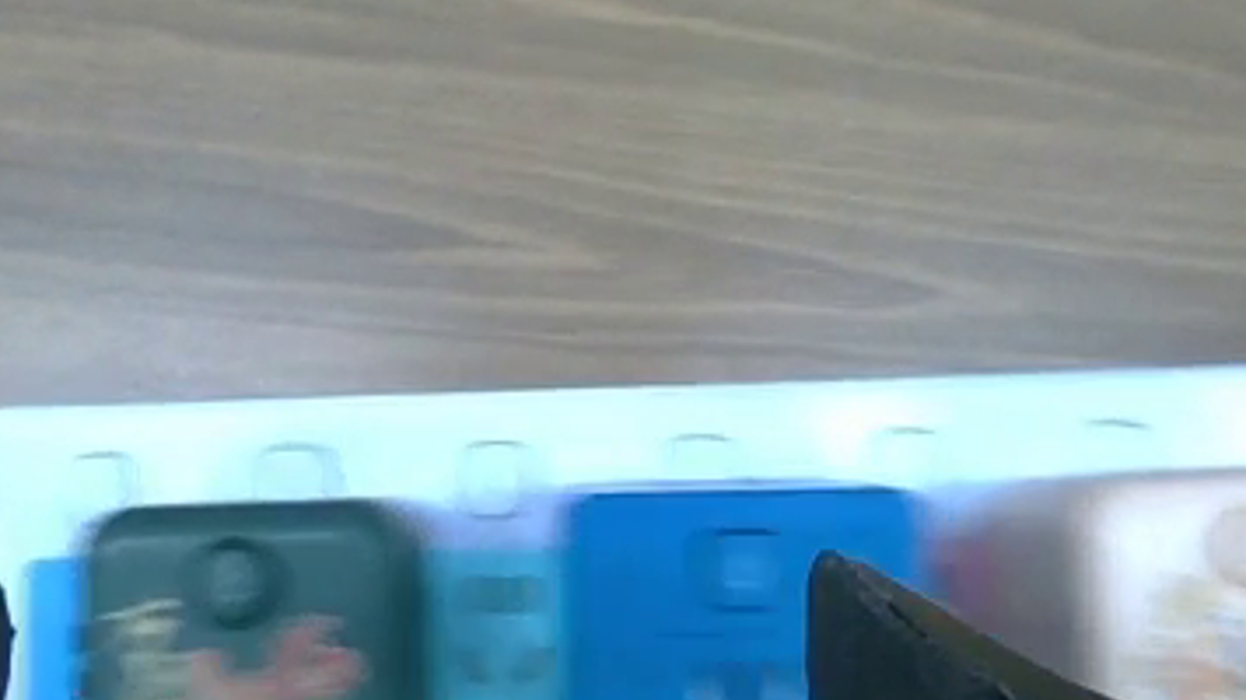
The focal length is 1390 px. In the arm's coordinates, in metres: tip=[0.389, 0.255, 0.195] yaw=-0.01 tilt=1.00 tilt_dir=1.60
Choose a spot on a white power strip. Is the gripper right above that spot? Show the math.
White power strip: at (488, 463)
Going straight down, the gripper lands at: (470, 596)
Gap right in the picture: about 0.005 m
Gap up in the picture: about 0.028 m
Picture right, in the arm's axes = (cos(yaw), sin(yaw)) = (cos(-0.01), sin(-0.01)) = (1.000, -0.010)
Picture up, in the arm's axes = (-sin(yaw), cos(yaw)) = (0.010, 1.000)
Move = gap right * picture right + gap up * picture up = 0.005 * (1.000, -0.010) + 0.028 * (0.010, 1.000) = (0.005, 0.028) m
Target = tip + move = (0.389, 0.255) + (0.005, 0.028) = (0.394, 0.283) m
Distance to move = sqrt(0.005^2 + 0.028^2) = 0.028 m
Lined up (within 0.02 m)? 0.028 >= 0.02, so no
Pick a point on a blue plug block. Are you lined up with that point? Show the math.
Blue plug block: at (680, 582)
Going straight down, the gripper lands at: (470, 596)
Gap right in the picture: about 0.038 m
Gap up in the picture: about 0.002 m
Picture right, in the arm's axes = (cos(yaw), sin(yaw)) = (cos(-0.01), sin(-0.01)) = (1.000, -0.010)
Picture up, in the arm's axes = (-sin(yaw), cos(yaw)) = (0.010, 1.000)
Move = gap right * picture right + gap up * picture up = 0.038 * (1.000, -0.010) + 0.002 * (0.010, 1.000) = (0.038, 0.002) m
Target = tip + move = (0.389, 0.255) + (0.038, 0.002) = (0.427, 0.257) m
Distance to move = sqrt(0.038^2 + 0.002^2) = 0.038 m
Lined up (within 0.02 m)? 0.038 >= 0.02, so no
